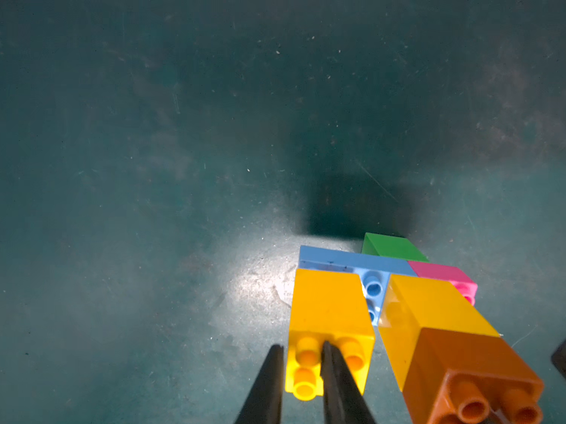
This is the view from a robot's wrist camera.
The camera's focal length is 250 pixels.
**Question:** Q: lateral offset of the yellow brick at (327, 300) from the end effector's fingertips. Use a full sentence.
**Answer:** For the fingers to line up with the yellow brick at (327, 300), the hand should shift 10 mm right.

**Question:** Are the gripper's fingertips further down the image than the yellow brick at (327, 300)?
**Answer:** Yes.

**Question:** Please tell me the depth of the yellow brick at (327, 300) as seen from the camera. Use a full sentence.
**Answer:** The distance from the camera to the yellow brick at (327, 300) is 106 mm.

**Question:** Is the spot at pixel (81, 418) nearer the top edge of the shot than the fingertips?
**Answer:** No.

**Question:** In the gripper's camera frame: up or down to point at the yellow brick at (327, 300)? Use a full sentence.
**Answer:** In image space, the end effector points at the yellow brick at (327, 300) after moving up.

